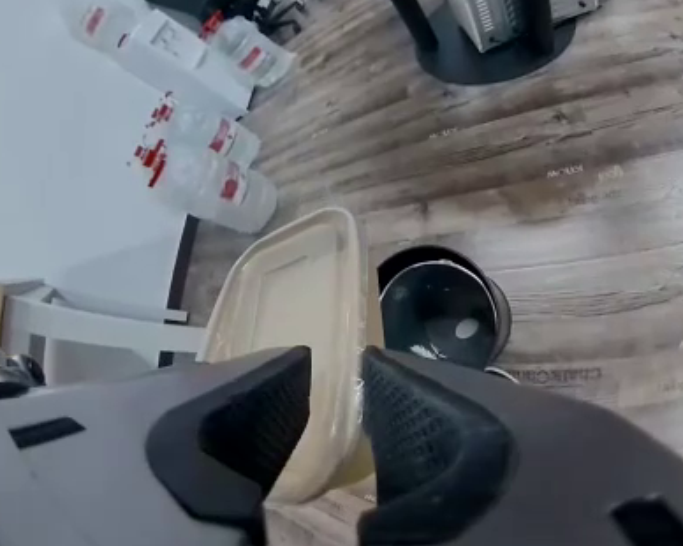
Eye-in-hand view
> Check whether the distance from the camera to the point at (141,339) is below 200 mm.
(A) No
(B) Yes
A
> From the viewpoint of this shot, is the point at (247,219) under 900 mm away?
(A) No
(B) Yes
A
> depth of the point at (97,78)
(A) 1742 mm
(B) 956 mm
(C) 288 mm
(D) 525 mm
B
> How far does the camera sit from the point at (162,155)?
(A) 770 mm
(B) 4312 mm
(C) 2428 mm
(D) 1367 mm
A
> Give the 3D distance separating the point at (247,219) and the point at (141,339).
(A) 460 mm
(B) 1732 mm
(C) 716 mm
(D) 1113 mm
C
> dist the point at (198,289) to the point at (97,78)?
(A) 959 mm
(B) 2104 mm
(C) 1421 mm
C
